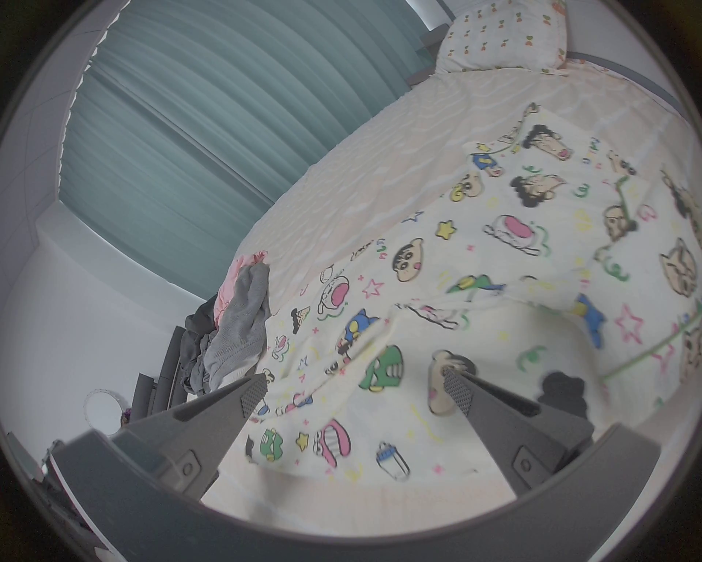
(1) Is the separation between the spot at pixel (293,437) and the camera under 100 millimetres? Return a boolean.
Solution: false
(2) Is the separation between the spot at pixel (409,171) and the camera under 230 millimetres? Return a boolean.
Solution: false
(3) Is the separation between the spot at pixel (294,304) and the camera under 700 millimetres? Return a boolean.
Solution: true
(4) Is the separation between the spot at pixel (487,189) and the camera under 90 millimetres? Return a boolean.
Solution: false
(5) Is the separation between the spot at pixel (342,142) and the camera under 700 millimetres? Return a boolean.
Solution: false
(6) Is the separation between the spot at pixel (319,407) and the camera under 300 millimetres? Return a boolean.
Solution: true
